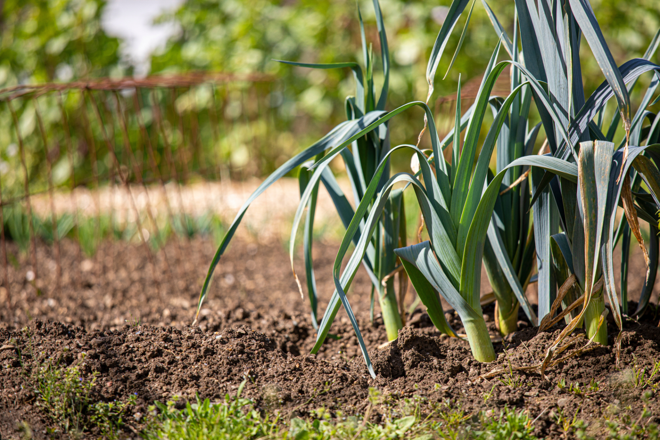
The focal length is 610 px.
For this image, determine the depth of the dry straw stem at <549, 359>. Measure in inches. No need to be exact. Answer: 36 in.
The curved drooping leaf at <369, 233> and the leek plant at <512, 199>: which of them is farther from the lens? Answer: The leek plant.
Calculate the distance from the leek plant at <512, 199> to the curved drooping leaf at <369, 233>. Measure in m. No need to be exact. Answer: 0.30 m.
